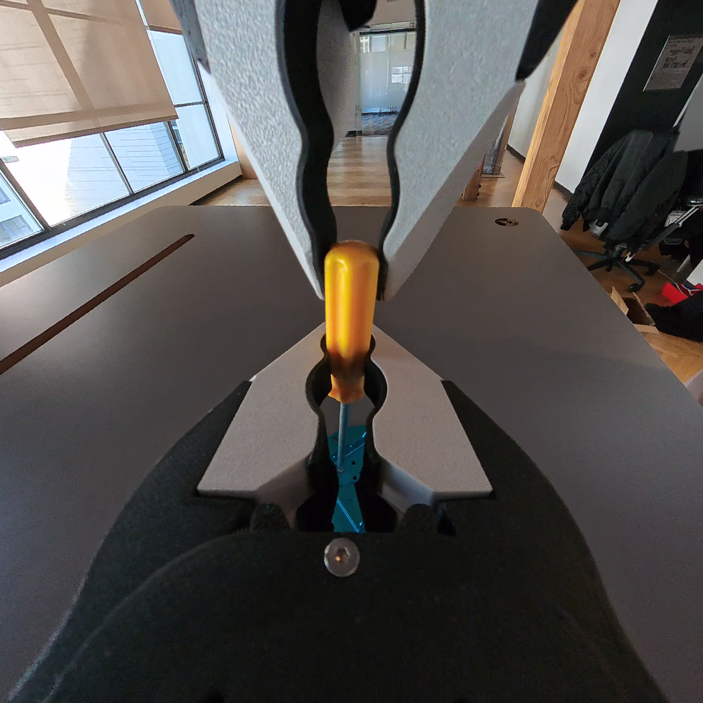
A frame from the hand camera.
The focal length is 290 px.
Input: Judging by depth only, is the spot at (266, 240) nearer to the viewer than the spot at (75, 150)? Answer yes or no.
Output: Yes.
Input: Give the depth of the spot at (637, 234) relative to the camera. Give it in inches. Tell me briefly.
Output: About 81.7 inches.
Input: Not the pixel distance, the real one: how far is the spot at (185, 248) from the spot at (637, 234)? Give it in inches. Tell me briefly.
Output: It's about 112.6 inches.
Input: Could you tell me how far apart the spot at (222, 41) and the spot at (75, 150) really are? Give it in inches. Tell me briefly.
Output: approx 187.9 inches
